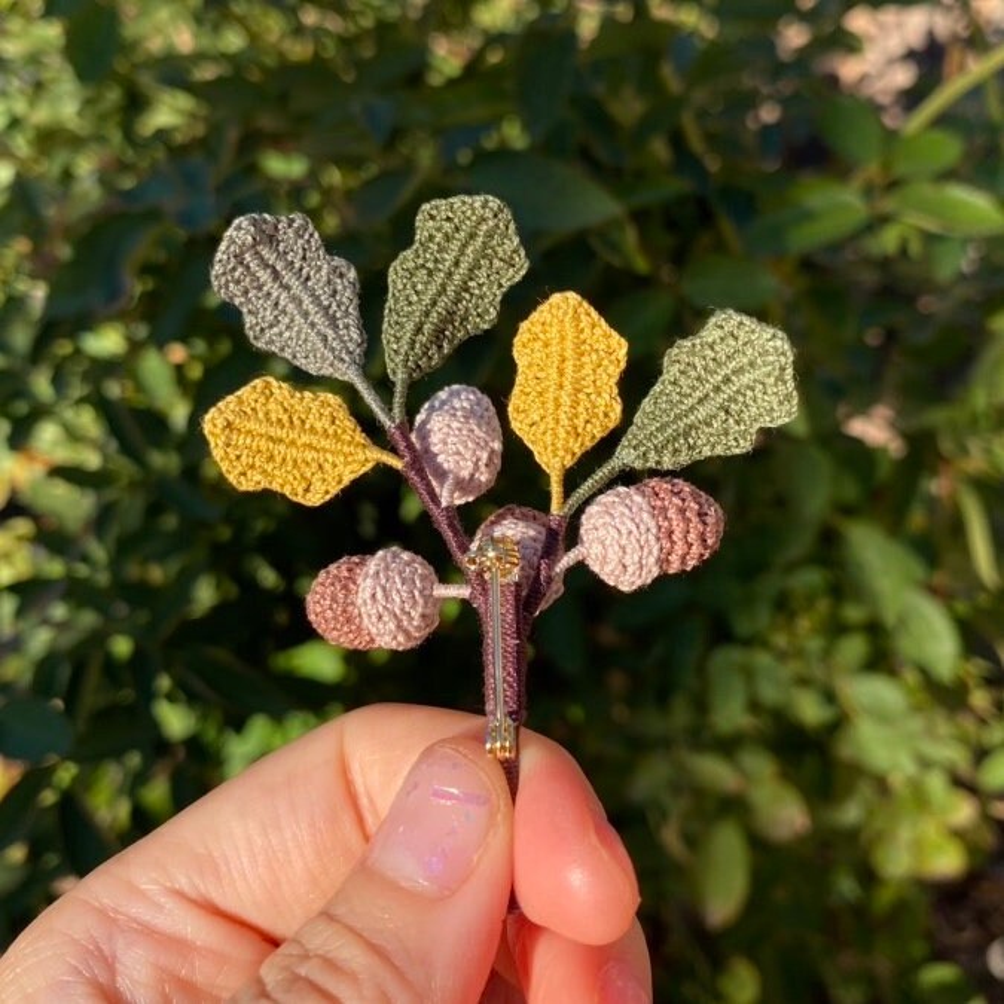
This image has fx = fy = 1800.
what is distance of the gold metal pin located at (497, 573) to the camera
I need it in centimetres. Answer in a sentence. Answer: Looking through the camera, the gold metal pin located at (497, 573) is about 19.3 centimetres away.
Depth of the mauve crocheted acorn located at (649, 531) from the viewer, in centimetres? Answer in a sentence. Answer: The distance between the lens and the mauve crocheted acorn located at (649, 531) is 19.1 centimetres.
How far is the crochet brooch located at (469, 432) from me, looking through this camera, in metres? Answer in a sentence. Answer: From the lens, the crochet brooch located at (469, 432) is about 0.200 metres away.
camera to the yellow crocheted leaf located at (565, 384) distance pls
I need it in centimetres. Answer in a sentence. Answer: The distance between the lens and the yellow crocheted leaf located at (565, 384) is 19.6 centimetres.
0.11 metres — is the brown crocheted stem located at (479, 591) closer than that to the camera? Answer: no
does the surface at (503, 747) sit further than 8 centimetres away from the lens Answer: yes
